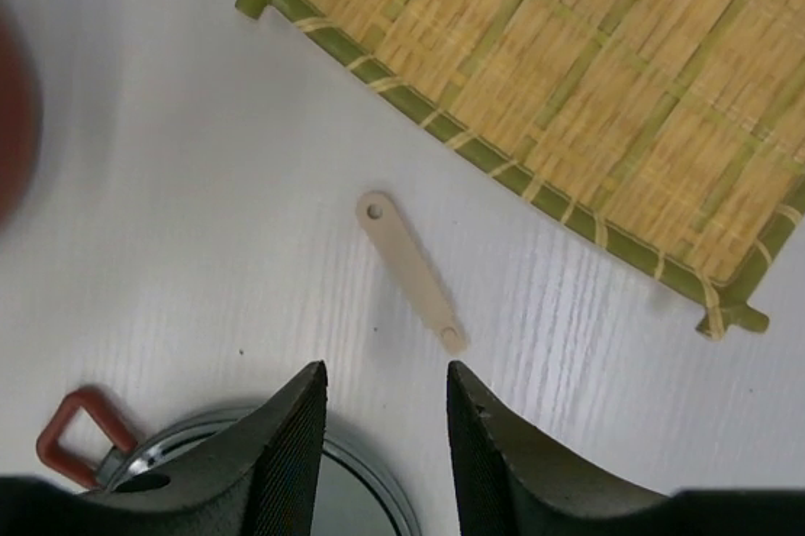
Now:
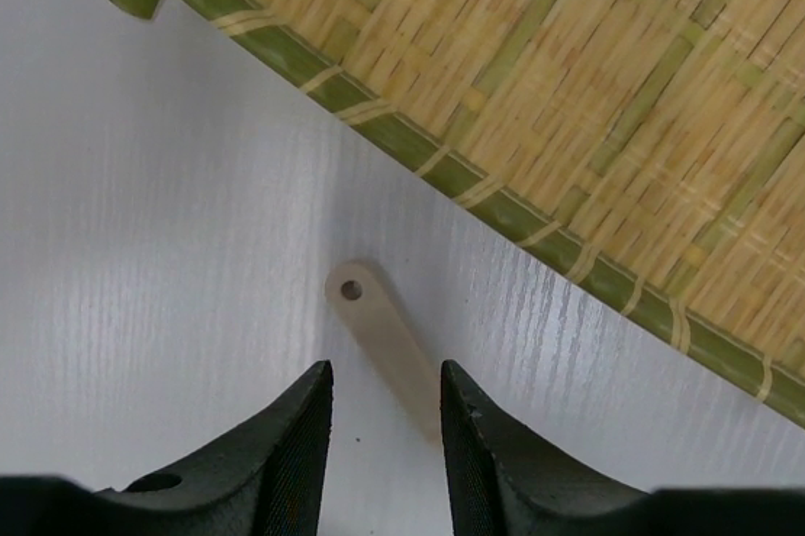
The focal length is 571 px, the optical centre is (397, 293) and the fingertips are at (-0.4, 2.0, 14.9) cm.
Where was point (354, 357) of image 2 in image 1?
[375, 261]
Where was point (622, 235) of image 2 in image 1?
[560, 169]
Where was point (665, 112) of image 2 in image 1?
[585, 88]
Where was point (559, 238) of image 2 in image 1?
[516, 171]
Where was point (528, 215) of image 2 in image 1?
[495, 154]
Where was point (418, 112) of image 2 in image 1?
[422, 85]
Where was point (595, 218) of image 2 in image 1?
[541, 157]
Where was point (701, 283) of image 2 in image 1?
[615, 202]
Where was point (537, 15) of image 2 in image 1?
[499, 26]
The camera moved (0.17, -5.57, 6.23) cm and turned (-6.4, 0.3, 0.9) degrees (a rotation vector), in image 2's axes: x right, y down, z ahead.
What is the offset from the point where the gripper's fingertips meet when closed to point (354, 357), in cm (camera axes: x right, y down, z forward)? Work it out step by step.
In image 1: (375, 261)
Lens distortion: small
Corrected for the turn = (375, 261) rotated by (6.4, -0.3, -0.9) degrees = (371, 197)
Shift in y = 197 - 357 = -160 px
Pixels from centre = 197 - 293 = -96 px
Depth = (focal length * move down - pixels from centre * move ahead) / shift = (571 * (-5.57) - (-96) * 6.23) / (-160) = (-3180.47 - (-598.08)) / (-160) = -2582.39 / (-160) = 16.1 cm
Right of the camera = (x - centre x) * depth / focal length = (354 - 397) * 16.1 / 571 = -1.2 cm
Down from the camera = (y - centre y) * depth / focal length = (357 - 293) * 16.1 / 571 = 1.8 cm
Offset = (right, down, depth) - fingertips = (-1.2, 1.8, 16.1) - (-0.4, 2.0, 14.9) = (-0.8, -0.2, 1.2) cm
Between the fingers? maybe
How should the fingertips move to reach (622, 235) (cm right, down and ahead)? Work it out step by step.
In image 1: (560, 169)
Lens distortion: small
Corrected for the turn = (560, 169) rotated by (6.4, -0.3, -0.9) degrees = (559, 98)
Shift in y = 98 - 235 = -137 px
Pixels from centre = 98 - 293 = -195 px
Depth = (focal length * move down - pixels from centre * move ahead) / shift = (571 * (-5.57) - (-195) * 6.23) / (-137) = (-3180.47 - (-1214.85)) / (-137) = -1965.62 / (-137) = 14.3 cm
Right of the camera = (x - centre x) * depth / focal length = (622 - 397) * 14.3 / 571 = 5.6 cm
Down from the camera = (y - centre y) * depth / focal length = (235 - 293) * 14.3 / 571 = -1.5 cm
Offset = (right, down, depth) - fingertips = (5.6, -1.5, 14.3) - (-0.4, 2.0, 14.9) = (6.0, -3.5, -0.6) cm
Between the fingers? no
